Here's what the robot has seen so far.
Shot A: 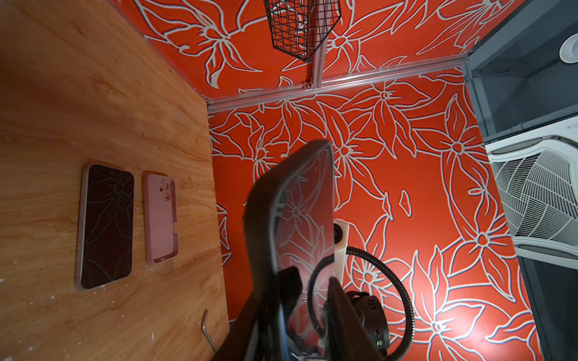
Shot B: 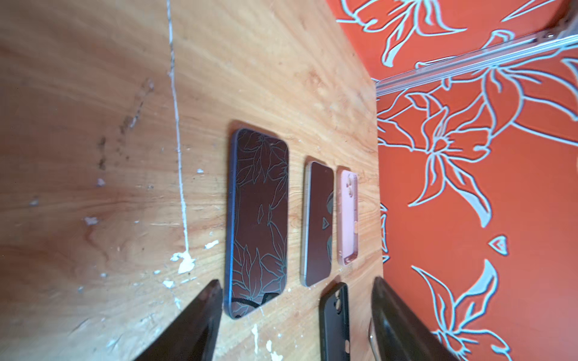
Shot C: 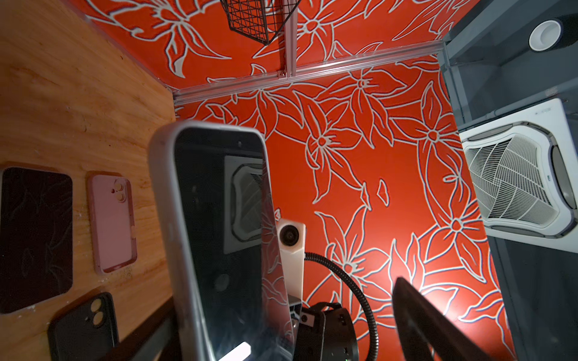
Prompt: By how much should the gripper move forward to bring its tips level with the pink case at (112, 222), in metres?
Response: 0.216

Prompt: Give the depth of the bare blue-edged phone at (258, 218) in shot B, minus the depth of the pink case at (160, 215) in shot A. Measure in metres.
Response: -0.201

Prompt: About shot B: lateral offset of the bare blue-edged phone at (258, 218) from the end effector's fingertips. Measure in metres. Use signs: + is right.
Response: -0.030

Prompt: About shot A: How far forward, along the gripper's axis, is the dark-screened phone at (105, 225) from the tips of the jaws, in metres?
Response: 0.158

